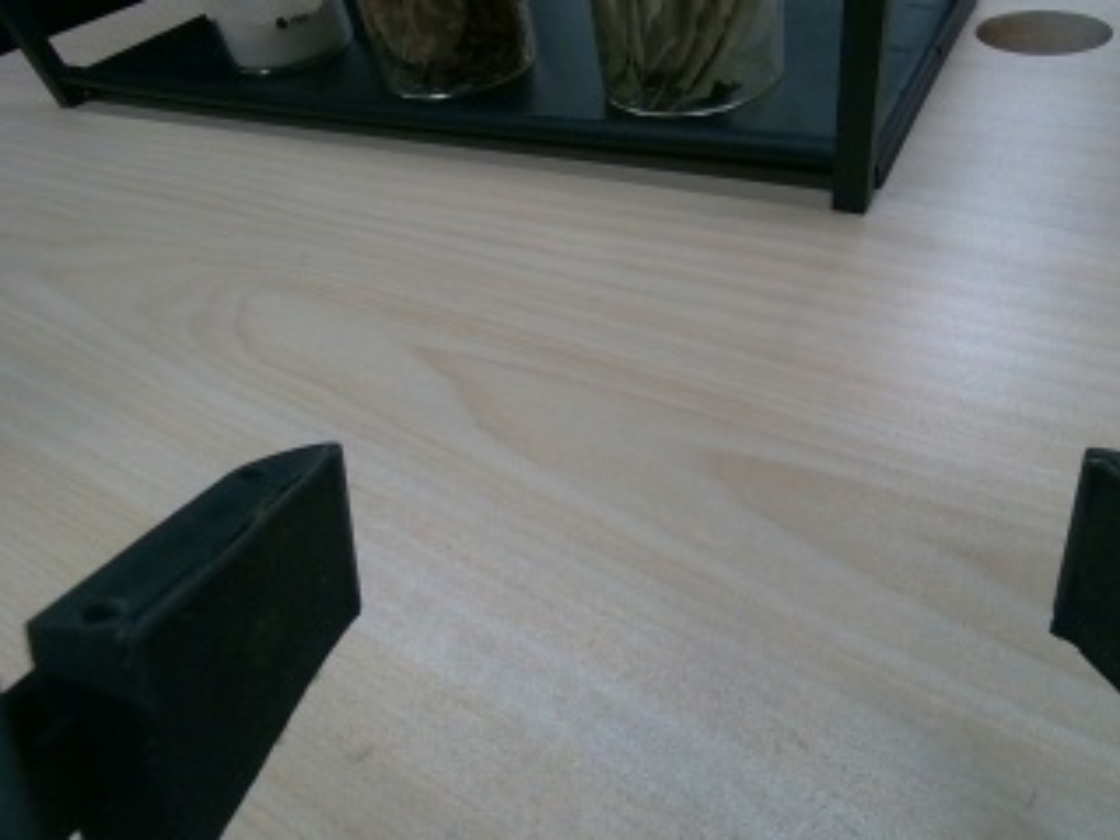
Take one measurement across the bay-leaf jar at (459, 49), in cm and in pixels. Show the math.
True span: about 6.1 cm
Opposite edges: (376, 49), (533, 49)
Span in pixels = 533 - 376 = 157 px
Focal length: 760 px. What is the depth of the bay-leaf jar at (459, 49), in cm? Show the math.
Distance = focal length * true span / span in pixels = 760 * 6.1 / 157 = 29.5 cm
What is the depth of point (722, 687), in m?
0.127
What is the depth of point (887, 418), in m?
0.165
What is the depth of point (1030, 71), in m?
0.277
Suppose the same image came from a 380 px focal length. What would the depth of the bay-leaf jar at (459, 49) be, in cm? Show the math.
Distance = focal length * true span / span in pixels = 380 * 6.1 / 157 = 14.8 cm
